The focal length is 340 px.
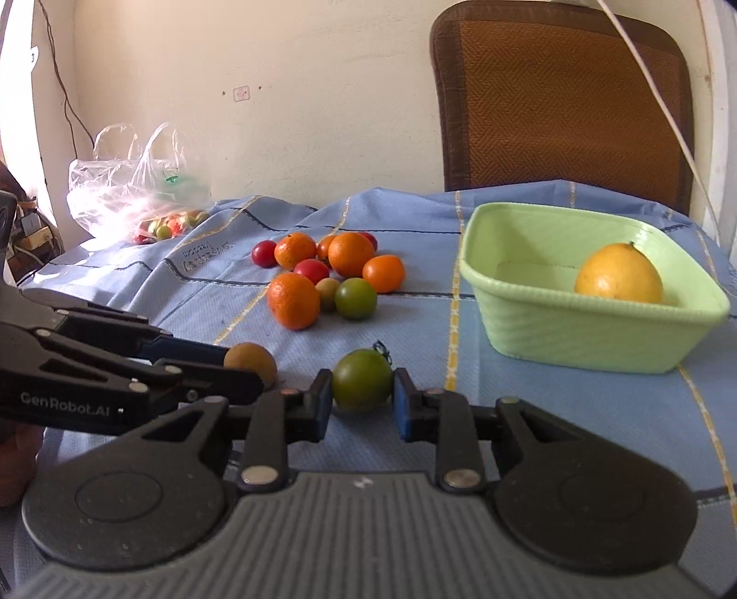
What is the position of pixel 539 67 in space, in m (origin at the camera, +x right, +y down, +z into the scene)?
(0.215, -0.275, 0.305)

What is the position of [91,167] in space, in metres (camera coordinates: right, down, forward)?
(-0.427, -0.204, 0.394)

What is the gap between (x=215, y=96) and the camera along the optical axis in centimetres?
47.8

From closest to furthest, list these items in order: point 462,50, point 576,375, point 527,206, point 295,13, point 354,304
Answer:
1. point 576,375
2. point 354,304
3. point 527,206
4. point 462,50
5. point 295,13

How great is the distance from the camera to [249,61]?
1.419 ft

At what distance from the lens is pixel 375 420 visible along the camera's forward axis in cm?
15.4

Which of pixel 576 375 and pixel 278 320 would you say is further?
pixel 278 320

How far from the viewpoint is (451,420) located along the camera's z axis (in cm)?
7.9

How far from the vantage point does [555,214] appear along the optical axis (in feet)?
0.86

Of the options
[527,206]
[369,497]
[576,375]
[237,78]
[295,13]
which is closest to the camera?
[369,497]

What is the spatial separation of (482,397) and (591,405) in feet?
0.20

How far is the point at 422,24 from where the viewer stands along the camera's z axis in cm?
34.1

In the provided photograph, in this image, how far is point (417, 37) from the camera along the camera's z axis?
352 millimetres

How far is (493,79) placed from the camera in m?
0.34

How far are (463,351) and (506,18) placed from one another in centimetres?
39.1

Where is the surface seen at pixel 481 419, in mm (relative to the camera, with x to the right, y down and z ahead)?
(33, 34, 86)

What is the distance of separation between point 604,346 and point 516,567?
0.493 feet

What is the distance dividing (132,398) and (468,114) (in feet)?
1.43

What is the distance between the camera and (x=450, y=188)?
0.43 metres

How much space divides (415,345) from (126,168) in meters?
0.54

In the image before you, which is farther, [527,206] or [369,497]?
[527,206]

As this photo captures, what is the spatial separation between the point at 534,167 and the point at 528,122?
58mm
